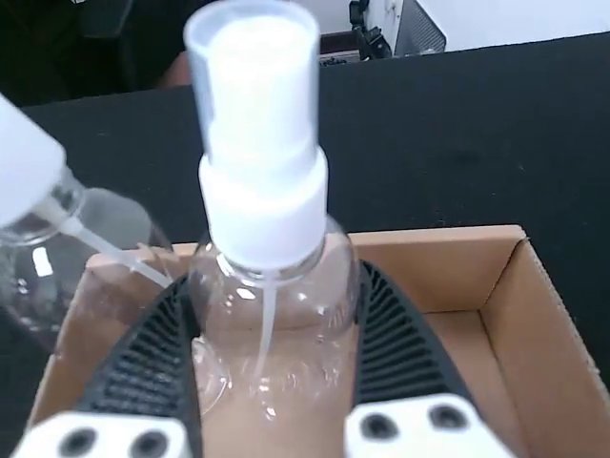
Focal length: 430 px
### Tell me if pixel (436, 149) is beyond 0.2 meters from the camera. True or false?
True

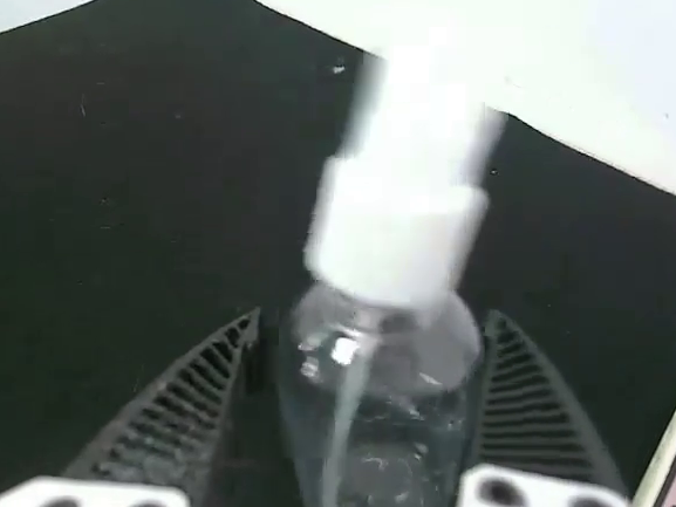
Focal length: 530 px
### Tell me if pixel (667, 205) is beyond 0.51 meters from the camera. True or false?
False

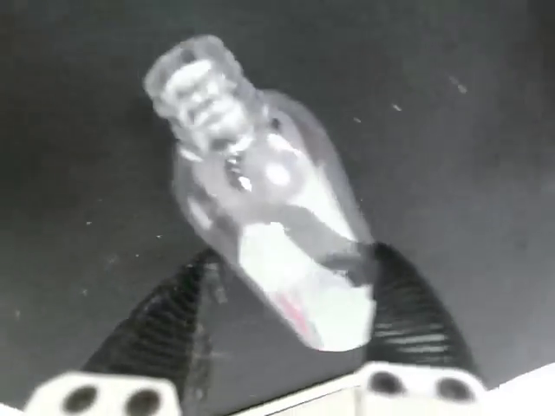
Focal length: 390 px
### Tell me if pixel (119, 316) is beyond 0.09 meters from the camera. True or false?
True

